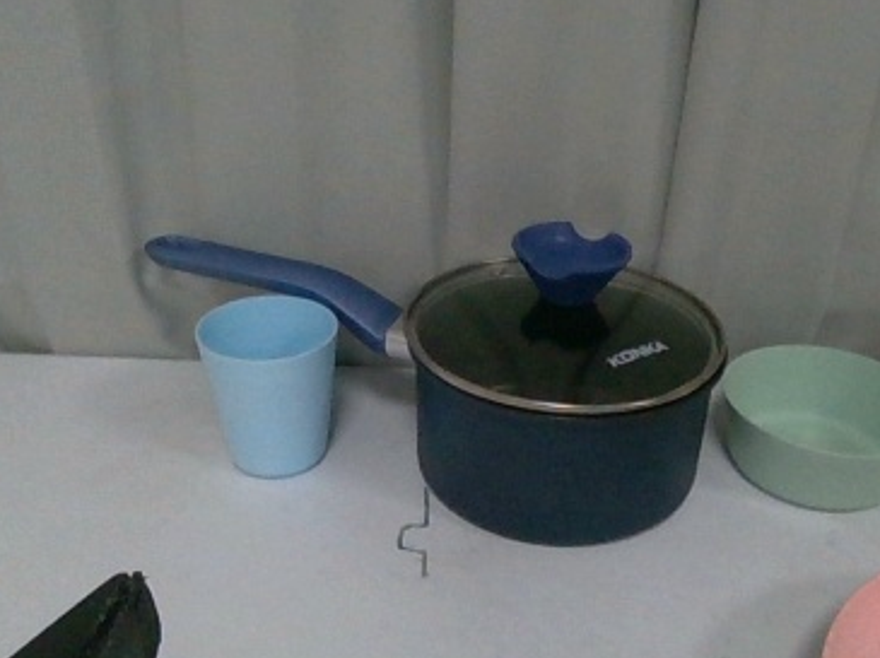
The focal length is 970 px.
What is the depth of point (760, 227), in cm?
56.7
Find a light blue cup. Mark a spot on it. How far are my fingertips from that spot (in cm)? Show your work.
Where the fingertips would meet: pixel (524, 583), depth ~ 10.2 cm
Light blue cup: pixel (278, 408), depth ~ 51.8 cm
Ahead = object depth - fingertip depth = 51.8 - 10.2 = 41.6 cm
Right of the fingertips ~ -9.6 cm
Down from the fingertips ~ -0.6 cm
Total distance = sqrt(ahead**2 + right**2 + down**2) = sqrt(41.6**2 + (-9.6)**2 + (-0.6)**2) = 42.7 cm
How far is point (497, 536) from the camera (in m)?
0.513
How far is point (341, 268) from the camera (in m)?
0.594
